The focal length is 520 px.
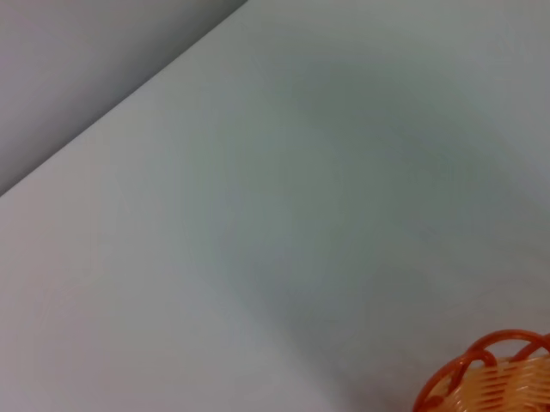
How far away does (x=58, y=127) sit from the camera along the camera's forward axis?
33.5 centimetres

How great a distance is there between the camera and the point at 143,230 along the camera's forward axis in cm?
29.3

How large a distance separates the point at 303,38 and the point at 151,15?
3.83 inches

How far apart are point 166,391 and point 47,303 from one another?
0.080 metres

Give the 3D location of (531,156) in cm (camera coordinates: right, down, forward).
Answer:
(14.9, -2.9, 30.1)

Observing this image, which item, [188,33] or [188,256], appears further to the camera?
[188,33]

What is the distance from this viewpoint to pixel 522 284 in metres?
0.270

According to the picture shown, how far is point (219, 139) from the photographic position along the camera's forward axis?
31.5 centimetres

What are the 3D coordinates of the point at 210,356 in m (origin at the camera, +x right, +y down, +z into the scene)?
(-0.029, 0.074, 0.262)

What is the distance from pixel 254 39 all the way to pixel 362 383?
0.734 ft

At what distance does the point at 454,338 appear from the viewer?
0.260 metres

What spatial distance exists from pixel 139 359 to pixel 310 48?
0.216 metres

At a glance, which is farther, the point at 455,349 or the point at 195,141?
the point at 195,141

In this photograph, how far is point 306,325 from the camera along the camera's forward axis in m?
0.266

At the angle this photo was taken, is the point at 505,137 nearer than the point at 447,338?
No

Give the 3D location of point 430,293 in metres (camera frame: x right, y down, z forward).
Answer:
(0.083, 0.044, 0.270)

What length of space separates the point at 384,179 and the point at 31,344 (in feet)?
0.682

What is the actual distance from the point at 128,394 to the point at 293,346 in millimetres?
83

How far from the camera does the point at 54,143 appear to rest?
34.0 cm

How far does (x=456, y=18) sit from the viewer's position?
346mm

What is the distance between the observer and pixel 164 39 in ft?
1.137
